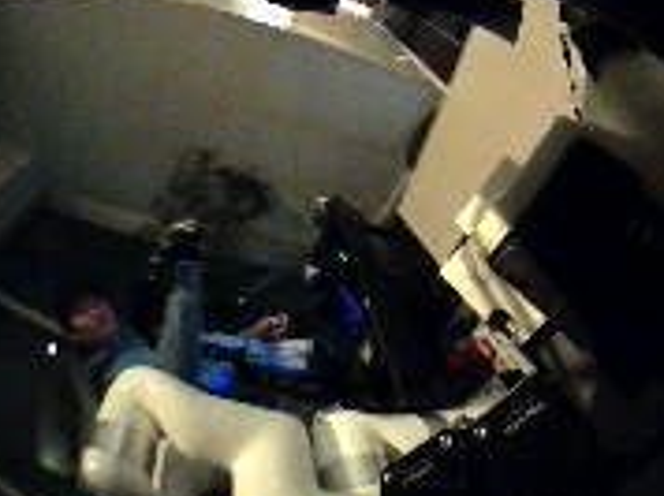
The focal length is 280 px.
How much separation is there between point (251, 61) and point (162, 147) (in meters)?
0.920

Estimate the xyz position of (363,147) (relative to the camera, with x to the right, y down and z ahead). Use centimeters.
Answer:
(20.5, -69.1, 185.8)

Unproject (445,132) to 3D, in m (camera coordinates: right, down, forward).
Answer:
(0.319, -0.330, 0.718)

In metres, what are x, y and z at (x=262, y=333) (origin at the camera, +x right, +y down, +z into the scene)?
(-0.285, 0.349, 1.145)

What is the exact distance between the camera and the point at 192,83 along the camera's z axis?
60.04 inches

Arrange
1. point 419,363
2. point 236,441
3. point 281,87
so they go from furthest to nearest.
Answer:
1. point 281,87
2. point 419,363
3. point 236,441

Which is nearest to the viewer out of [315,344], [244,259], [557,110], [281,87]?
[557,110]

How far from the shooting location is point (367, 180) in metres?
2.065

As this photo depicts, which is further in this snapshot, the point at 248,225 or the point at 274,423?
the point at 248,225

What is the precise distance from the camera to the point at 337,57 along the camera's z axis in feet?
4.677

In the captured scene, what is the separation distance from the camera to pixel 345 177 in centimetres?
204.1

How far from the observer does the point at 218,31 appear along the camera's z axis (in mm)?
1305

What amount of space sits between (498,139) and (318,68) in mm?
1348

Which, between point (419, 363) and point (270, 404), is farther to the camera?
point (270, 404)

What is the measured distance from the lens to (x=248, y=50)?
4.571 ft

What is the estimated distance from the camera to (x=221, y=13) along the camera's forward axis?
1231mm

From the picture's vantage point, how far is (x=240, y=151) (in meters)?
1.877

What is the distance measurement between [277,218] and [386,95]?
1.277 meters

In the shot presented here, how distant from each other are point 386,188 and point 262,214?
1.005 m

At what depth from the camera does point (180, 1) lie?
1.158 metres

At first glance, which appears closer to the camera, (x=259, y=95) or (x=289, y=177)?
(x=259, y=95)

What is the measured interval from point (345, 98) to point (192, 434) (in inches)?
69.35

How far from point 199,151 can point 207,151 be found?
0.185 feet
